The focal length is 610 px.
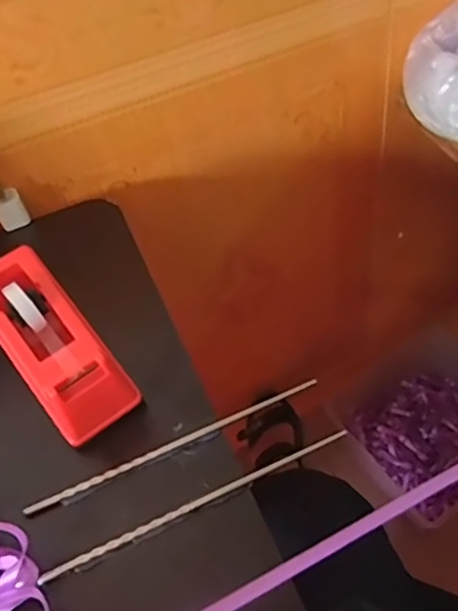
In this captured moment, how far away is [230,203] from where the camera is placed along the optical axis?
0.767m

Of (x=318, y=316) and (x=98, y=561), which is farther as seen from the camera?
(x=318, y=316)

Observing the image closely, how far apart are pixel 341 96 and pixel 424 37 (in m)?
0.112

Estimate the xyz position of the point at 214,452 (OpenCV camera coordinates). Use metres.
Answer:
(-0.009, 0.106, 0.441)

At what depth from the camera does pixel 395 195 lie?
88.5cm

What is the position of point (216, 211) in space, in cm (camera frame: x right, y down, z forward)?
(-1.2, -11.8, 76.5)

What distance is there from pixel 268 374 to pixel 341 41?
1.771 feet

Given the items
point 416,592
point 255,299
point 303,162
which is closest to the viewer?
point 416,592

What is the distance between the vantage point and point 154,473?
0.439m

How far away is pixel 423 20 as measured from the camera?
2.426 feet

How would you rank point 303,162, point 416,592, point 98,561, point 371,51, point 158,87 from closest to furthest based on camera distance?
point 98,561 < point 416,592 < point 158,87 < point 371,51 < point 303,162

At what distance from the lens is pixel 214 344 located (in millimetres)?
907

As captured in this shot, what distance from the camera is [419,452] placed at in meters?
1.113

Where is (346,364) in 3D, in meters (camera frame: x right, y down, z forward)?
(0.230, 0.114, 1.155)

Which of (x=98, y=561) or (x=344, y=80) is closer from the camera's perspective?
(x=98, y=561)

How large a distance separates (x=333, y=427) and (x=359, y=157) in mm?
527

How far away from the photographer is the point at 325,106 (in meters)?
0.704

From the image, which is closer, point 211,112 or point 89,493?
point 89,493

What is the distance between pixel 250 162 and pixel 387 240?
33.4 centimetres

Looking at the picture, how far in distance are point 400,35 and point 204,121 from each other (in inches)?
11.96

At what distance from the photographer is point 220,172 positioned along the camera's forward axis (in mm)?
720

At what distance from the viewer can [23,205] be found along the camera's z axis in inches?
24.37

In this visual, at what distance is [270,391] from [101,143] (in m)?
0.540
